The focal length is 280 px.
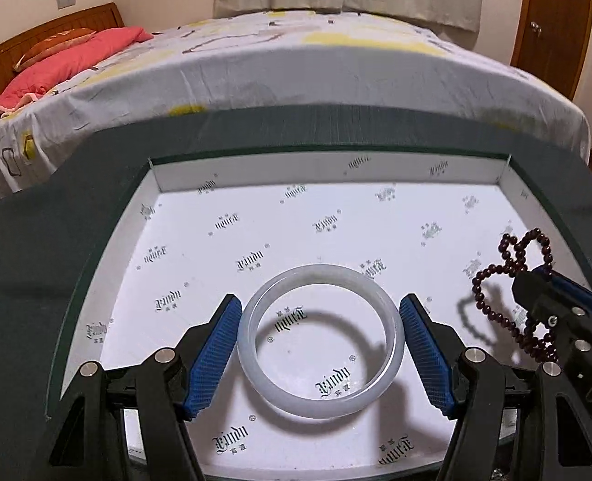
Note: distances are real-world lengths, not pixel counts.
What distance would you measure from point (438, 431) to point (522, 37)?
2333 mm

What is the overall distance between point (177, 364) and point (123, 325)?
110mm

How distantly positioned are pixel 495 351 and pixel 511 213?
13.6 centimetres

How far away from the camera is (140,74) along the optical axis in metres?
0.40

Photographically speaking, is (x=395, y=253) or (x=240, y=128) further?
(x=240, y=128)

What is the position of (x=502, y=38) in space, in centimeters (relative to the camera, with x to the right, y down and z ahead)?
(138.4, -138.8, 115.8)

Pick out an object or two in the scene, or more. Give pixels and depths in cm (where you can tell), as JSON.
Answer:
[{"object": "milky white bangle", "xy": [319, 340]}, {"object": "white box", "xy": [275, 211], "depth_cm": 20.8}]

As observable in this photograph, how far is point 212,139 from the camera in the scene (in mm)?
329

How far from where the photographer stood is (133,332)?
0.15 metres

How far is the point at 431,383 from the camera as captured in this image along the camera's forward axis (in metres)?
0.07

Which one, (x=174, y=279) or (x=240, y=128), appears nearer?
(x=174, y=279)

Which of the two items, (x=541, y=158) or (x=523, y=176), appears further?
(x=541, y=158)

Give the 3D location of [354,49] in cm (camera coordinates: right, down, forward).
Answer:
(8.3, -29.0, 35.2)

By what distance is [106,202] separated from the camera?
23.2 centimetres

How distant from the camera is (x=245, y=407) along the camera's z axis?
0.390 feet

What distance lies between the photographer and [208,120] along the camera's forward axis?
0.38 metres

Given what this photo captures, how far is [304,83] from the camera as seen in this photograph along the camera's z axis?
1.274 ft

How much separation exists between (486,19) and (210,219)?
6.940ft
